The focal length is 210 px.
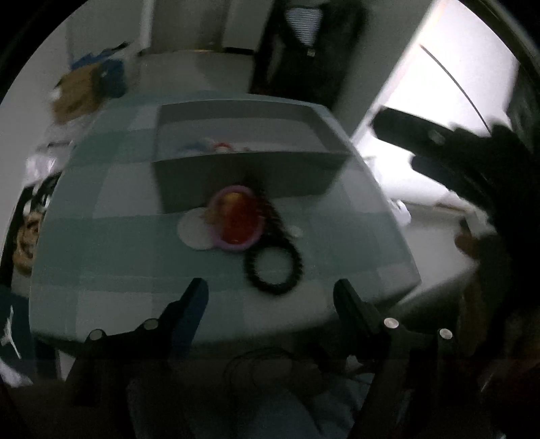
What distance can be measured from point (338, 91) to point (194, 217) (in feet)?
1.79

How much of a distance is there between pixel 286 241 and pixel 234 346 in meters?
0.10

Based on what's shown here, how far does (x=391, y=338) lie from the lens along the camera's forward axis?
61 millimetres

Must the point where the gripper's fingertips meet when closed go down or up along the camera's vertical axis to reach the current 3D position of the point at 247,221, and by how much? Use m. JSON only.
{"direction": "up", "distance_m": 0.042}

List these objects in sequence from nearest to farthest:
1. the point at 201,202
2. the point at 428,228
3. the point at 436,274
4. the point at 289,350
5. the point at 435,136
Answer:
1. the point at 435,136
2. the point at 289,350
3. the point at 201,202
4. the point at 436,274
5. the point at 428,228

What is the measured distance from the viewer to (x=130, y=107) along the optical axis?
9.46 inches

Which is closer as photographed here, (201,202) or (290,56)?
(201,202)

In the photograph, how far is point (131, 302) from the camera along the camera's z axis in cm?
12.8

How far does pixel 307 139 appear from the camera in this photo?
0.825 feet

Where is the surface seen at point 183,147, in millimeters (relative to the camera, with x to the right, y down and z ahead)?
(-97, -93, 206)

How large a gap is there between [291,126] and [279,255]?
6.50 inches

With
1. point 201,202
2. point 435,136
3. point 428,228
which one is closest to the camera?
point 435,136

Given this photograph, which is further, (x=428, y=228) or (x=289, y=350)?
(x=428, y=228)

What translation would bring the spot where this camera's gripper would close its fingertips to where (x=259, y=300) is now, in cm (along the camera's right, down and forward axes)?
(-0.8, 2.1, 2.8)

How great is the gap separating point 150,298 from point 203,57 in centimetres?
225.2

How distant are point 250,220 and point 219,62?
204.0 centimetres

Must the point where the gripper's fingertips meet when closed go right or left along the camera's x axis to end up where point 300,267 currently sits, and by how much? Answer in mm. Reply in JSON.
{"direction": "right", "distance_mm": 27}

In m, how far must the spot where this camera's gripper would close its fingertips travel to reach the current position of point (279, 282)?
0.04

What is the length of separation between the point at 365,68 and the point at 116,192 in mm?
587

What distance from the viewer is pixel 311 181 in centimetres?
20.0

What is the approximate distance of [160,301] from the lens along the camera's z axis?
0.14 metres

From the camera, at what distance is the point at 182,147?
8.13 inches

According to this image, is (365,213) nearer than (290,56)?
Yes

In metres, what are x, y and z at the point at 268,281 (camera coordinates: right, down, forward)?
(-0.001, 0.042, 0.169)

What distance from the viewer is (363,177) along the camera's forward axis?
0.28m

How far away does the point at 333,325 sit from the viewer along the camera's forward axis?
0.16 meters

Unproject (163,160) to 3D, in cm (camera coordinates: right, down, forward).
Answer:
(-7.0, -4.6, 12.0)
